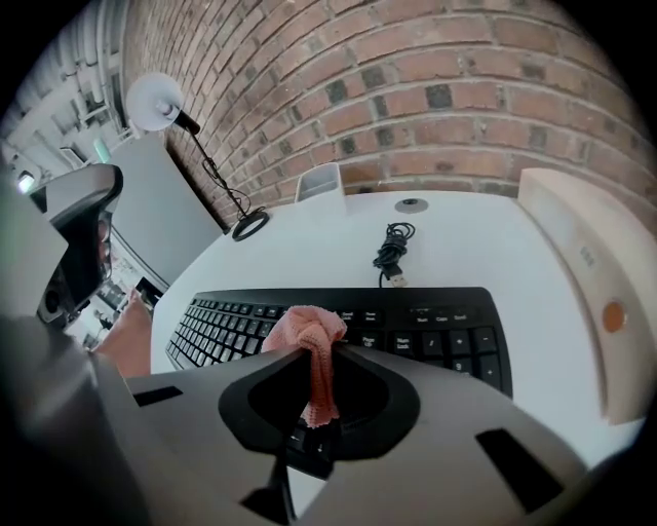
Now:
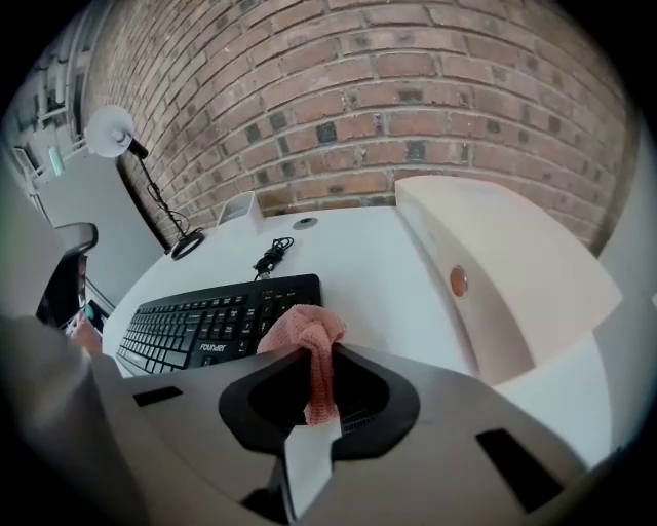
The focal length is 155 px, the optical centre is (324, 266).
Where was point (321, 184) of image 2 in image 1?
[427, 158]
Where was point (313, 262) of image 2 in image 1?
[452, 263]
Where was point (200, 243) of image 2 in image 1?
[265, 224]
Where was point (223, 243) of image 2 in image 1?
[297, 224]
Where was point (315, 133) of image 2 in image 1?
[424, 94]
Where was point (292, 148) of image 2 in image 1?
[391, 110]
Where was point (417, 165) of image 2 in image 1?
[537, 155]
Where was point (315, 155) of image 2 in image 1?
[423, 122]
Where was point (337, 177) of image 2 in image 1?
[448, 151]
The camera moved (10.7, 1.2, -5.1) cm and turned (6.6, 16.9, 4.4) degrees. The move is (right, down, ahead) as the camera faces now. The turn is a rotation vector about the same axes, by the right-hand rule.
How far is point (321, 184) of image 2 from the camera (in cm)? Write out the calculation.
In image 1: (427, 158)
Lens distortion: too large to triangulate
Depth ~ 34.3 cm
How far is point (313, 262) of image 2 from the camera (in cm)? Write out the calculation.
In image 1: (452, 263)
Lens distortion: too large to triangulate
Depth ~ 22.4 cm
